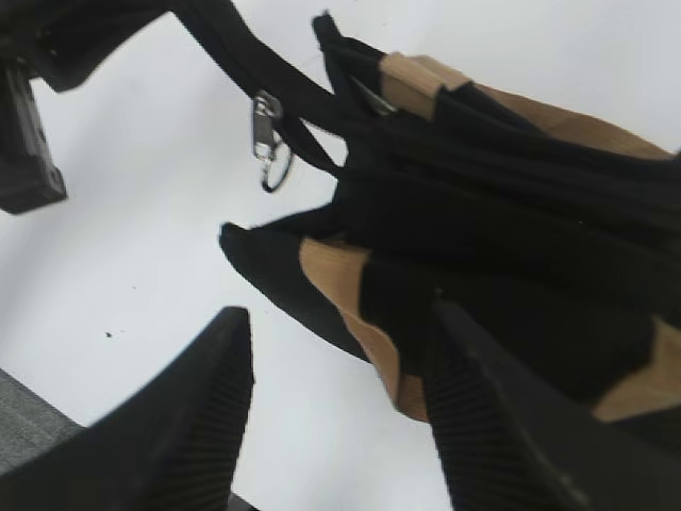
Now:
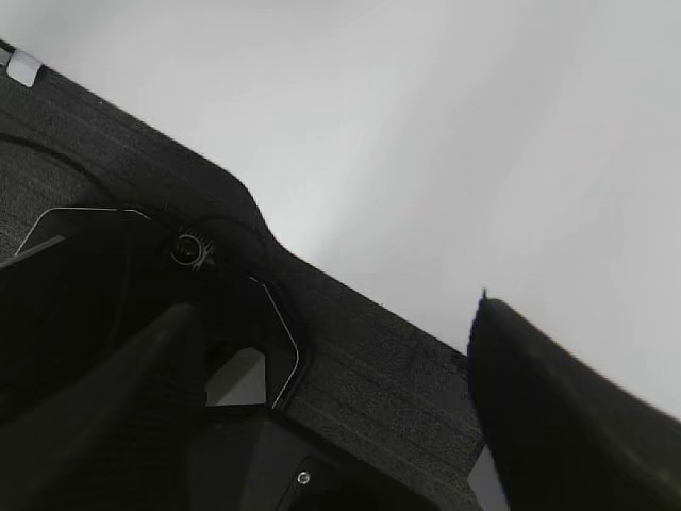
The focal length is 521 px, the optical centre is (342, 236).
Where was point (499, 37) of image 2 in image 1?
out of view
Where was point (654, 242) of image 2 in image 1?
out of view
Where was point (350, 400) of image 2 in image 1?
out of view
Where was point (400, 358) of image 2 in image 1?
out of view
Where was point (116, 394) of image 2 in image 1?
on the gripper
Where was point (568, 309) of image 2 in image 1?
out of view
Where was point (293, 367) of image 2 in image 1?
out of view
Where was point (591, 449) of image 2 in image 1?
on the gripper
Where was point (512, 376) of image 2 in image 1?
on the gripper
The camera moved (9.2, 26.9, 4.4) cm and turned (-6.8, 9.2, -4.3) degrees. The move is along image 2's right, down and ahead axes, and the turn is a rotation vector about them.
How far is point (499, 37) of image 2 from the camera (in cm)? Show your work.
In image 1: out of view, so can't triangulate
Depth ~ 32.8 cm
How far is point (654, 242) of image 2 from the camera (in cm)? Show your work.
In image 1: out of view, so can't triangulate
Depth ~ 32.0 cm
